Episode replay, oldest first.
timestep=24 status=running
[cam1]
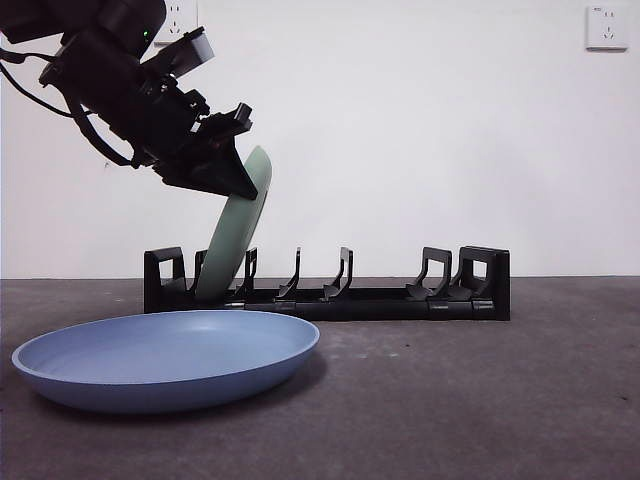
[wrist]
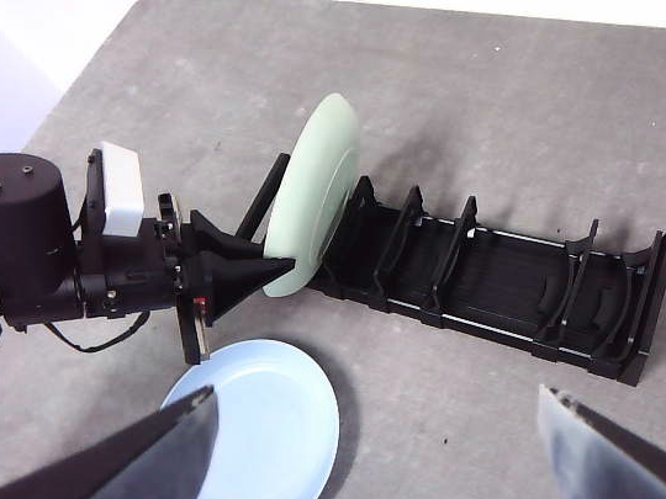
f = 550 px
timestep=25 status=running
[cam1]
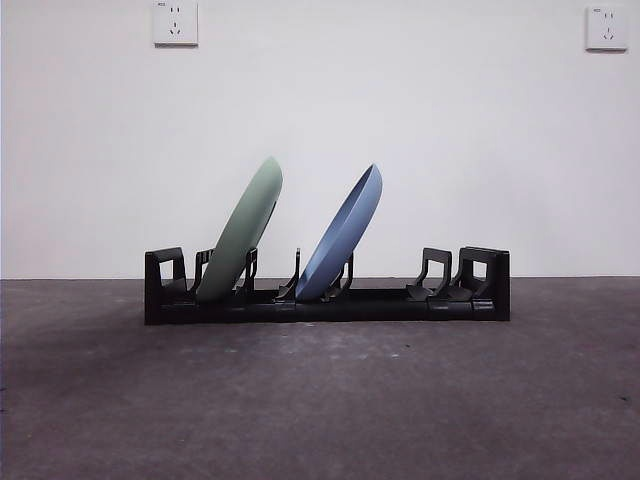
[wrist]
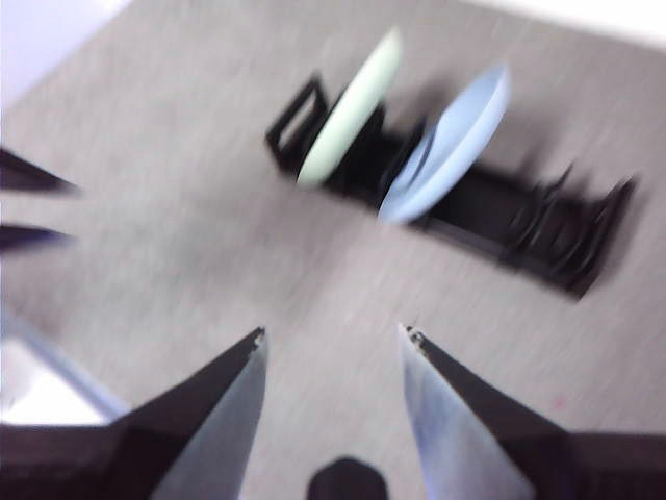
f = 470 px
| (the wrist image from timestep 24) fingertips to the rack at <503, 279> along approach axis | 0.404 m. |
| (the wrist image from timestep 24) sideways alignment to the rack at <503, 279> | 0.115 m to the right. |
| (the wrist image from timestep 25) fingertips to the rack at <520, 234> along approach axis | 0.384 m. |
